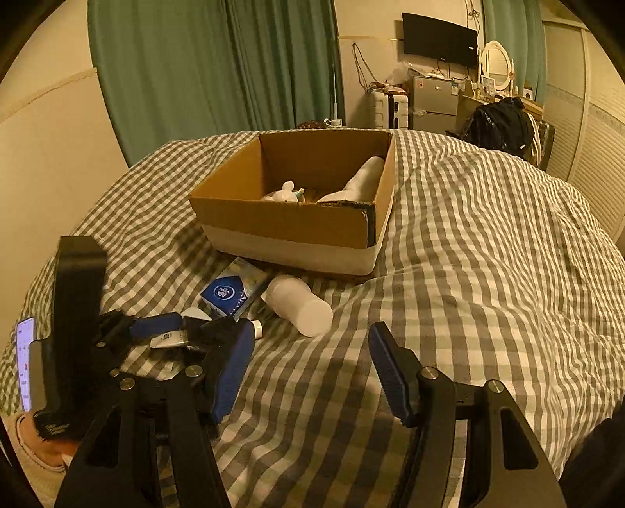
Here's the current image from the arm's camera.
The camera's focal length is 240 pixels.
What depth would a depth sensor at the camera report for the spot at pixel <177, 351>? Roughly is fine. 21cm.
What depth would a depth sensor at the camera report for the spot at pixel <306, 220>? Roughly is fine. 21cm.
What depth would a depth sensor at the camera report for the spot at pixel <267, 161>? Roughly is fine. 38cm.
